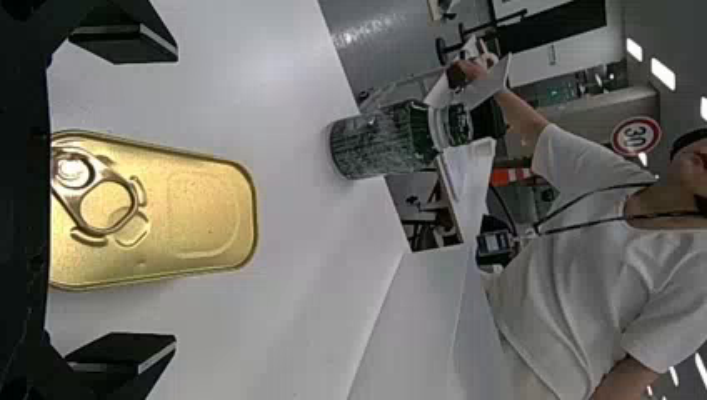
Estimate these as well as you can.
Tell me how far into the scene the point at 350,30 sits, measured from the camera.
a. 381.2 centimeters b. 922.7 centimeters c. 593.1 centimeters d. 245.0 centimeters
d.
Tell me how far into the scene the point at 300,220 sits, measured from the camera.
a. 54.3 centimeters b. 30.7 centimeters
b.
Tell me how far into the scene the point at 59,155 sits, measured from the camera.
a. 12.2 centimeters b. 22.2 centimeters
a.
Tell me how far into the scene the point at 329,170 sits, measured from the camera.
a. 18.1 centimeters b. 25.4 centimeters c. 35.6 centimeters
c.
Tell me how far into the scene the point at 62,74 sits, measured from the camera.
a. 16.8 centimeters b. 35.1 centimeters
a.
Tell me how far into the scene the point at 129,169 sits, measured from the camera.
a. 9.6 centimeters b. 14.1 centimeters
b.
